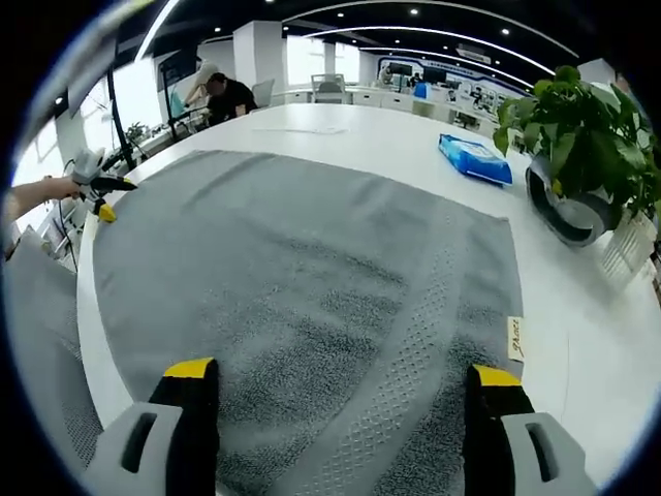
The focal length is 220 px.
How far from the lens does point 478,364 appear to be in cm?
10.5

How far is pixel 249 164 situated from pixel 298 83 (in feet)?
17.673

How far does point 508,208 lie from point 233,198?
372mm

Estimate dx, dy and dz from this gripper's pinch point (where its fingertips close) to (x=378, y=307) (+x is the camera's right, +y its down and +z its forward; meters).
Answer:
(0.015, -0.026, 0.010)

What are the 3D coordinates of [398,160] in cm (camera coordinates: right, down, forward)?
(9.6, -16.5, 31.5)

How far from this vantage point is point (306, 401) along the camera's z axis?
0.097 metres

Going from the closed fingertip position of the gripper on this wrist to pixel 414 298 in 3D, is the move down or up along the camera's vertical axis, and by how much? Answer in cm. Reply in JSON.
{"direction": "up", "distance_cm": 3.1}

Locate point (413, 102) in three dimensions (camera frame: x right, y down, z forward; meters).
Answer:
(0.875, -1.863, 1.921)

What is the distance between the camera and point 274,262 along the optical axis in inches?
6.45

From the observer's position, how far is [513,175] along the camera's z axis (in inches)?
13.68

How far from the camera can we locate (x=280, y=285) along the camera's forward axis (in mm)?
149

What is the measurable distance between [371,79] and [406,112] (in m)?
4.024

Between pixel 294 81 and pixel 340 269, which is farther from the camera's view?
pixel 294 81

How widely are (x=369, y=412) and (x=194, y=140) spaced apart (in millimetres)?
911

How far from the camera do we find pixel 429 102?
6.635 feet

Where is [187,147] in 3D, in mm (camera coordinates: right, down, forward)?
(-496, -380, 513)

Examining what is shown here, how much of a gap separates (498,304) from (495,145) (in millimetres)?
358

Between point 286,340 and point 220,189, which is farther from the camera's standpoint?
point 220,189

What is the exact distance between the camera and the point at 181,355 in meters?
0.107

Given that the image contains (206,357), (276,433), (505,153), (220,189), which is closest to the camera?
(276,433)

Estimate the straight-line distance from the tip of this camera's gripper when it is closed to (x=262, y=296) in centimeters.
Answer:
7.3

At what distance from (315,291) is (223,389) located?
8.8 cm

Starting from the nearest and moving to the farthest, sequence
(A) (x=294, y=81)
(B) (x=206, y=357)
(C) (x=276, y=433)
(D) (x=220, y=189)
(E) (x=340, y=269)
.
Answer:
(C) (x=276, y=433)
(B) (x=206, y=357)
(E) (x=340, y=269)
(D) (x=220, y=189)
(A) (x=294, y=81)

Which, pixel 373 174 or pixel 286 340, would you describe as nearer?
pixel 286 340

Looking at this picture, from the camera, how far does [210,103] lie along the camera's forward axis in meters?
1.459

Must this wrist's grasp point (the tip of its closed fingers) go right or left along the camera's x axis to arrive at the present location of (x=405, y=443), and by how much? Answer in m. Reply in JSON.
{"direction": "right", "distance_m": 0.022}

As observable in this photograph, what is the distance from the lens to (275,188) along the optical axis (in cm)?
24.8
